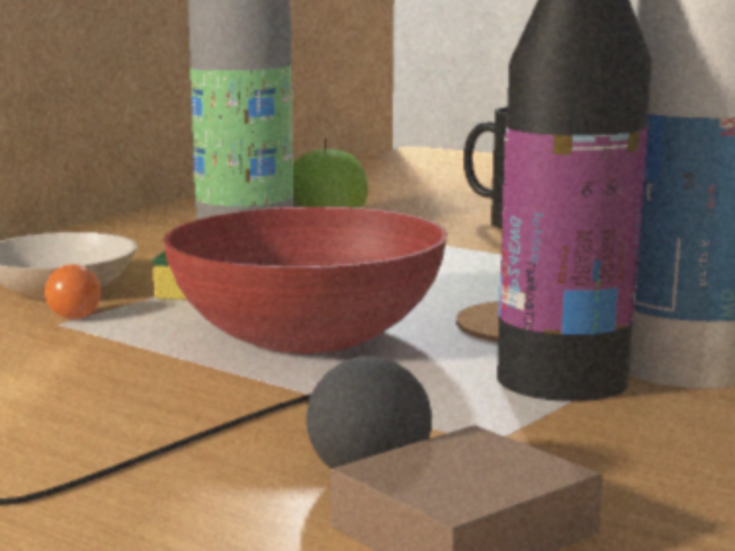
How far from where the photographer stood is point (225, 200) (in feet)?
3.556

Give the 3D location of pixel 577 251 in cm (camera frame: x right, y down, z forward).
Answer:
(11.4, -1.3, 70.0)

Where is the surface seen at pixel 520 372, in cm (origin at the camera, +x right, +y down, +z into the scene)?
(8.8, 5.6, 73.0)

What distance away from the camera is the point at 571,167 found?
2.262 feet

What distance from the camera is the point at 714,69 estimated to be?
2.307ft

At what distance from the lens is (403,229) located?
34.99 inches

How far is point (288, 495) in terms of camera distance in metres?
0.591

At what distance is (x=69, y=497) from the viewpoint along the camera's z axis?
0.585 m

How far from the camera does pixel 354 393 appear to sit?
58.1 cm

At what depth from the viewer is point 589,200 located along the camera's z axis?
694mm

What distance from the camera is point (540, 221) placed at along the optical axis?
27.67 inches
